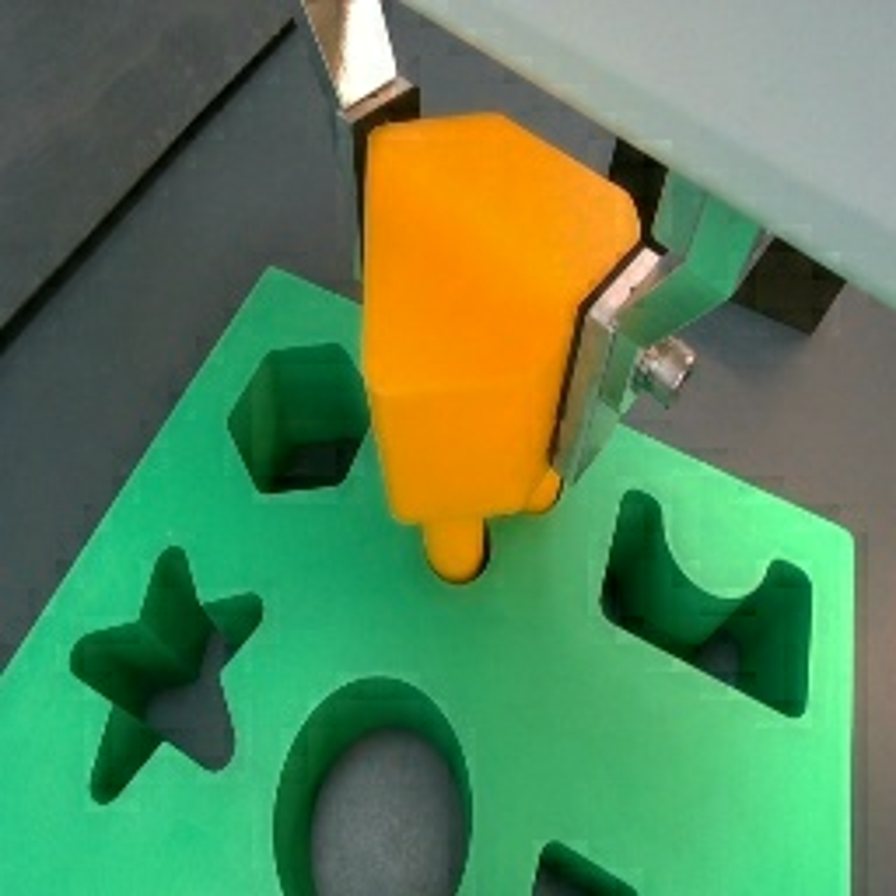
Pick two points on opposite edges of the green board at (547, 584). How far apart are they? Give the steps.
True size ≈ 24.9 cm
Opposite edges: (64, 584), (852, 584)
Apparent size = 852 − 64 = 788 px
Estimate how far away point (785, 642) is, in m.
0.180
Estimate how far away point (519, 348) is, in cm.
10.5
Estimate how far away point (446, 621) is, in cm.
16.6
